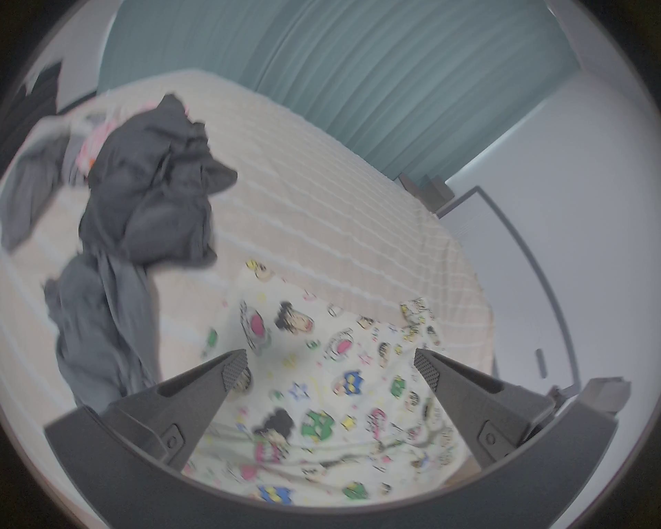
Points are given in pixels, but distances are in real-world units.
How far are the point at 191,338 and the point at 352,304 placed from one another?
0.881 feet

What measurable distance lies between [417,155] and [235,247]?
5.251ft

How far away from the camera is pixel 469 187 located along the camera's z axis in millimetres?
1166

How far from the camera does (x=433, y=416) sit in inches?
11.54

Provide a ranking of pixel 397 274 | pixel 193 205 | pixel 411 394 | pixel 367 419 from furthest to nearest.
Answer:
pixel 397 274 → pixel 411 394 → pixel 367 419 → pixel 193 205

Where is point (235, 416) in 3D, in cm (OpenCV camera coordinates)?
(-10.4, 16.6, 14.5)

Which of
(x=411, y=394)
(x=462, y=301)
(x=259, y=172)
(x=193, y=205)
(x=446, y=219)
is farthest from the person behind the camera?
(x=446, y=219)

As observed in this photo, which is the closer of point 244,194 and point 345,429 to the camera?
point 345,429

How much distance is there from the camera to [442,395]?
61 millimetres

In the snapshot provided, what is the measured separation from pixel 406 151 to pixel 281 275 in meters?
1.516

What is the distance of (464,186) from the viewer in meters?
1.201

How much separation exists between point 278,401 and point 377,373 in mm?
180

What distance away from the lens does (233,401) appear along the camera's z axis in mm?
153

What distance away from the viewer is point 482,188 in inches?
41.97

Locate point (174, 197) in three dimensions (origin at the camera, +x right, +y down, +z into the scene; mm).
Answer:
(-211, -92, 186)

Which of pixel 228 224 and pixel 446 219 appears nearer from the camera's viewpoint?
pixel 228 224

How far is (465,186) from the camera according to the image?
1189 millimetres

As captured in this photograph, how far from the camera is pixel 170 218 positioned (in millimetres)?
154

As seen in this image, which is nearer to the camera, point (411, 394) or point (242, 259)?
point (242, 259)

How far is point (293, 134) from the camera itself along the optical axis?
0.613 metres

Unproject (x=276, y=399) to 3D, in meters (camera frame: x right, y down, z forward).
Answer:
(-0.065, 0.163, 0.179)

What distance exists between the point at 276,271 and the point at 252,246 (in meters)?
0.058

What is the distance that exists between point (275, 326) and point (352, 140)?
4.676 feet
